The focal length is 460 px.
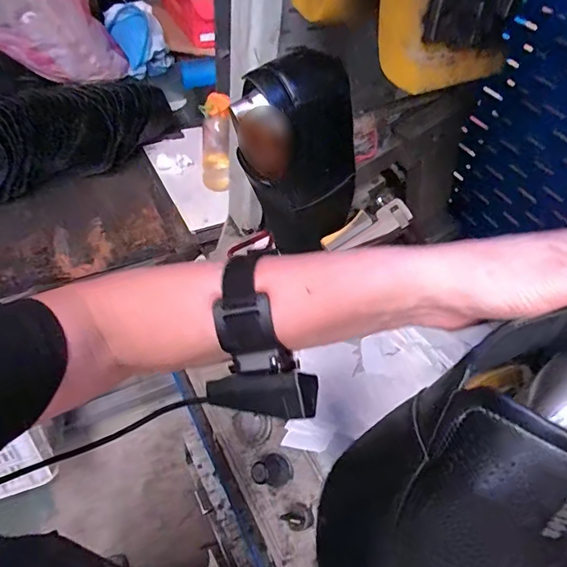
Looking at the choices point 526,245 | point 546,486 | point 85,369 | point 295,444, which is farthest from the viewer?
point 295,444

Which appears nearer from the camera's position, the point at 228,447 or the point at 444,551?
the point at 444,551

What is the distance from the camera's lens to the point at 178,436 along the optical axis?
1.33 meters

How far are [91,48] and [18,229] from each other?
0.39 m

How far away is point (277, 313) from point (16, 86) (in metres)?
1.08

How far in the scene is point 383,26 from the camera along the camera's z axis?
375 millimetres

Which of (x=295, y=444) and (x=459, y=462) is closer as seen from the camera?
(x=459, y=462)

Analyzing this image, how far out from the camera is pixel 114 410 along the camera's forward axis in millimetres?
1339

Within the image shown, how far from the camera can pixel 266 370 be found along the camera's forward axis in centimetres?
28.8

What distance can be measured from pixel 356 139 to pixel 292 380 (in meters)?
0.35

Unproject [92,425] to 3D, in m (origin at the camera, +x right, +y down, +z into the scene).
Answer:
(-0.561, 0.420, 1.329)

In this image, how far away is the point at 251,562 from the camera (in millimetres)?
996

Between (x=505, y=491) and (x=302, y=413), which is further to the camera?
(x=302, y=413)

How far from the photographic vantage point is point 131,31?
3.396 ft

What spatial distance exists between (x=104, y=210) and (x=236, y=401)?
79.9 cm

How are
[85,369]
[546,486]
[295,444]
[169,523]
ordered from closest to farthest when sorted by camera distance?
[546,486]
[85,369]
[295,444]
[169,523]

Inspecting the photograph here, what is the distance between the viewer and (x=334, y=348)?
62.8 centimetres

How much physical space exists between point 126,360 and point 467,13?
14.06 inches

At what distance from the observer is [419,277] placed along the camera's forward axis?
0.812 feet

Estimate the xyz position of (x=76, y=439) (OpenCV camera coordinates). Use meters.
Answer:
(-0.599, 0.452, 1.307)

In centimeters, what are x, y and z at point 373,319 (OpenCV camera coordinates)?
(5.2, 2.2, 26.8)

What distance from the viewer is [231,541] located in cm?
102.4

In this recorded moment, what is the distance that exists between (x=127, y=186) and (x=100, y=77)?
0.24 meters
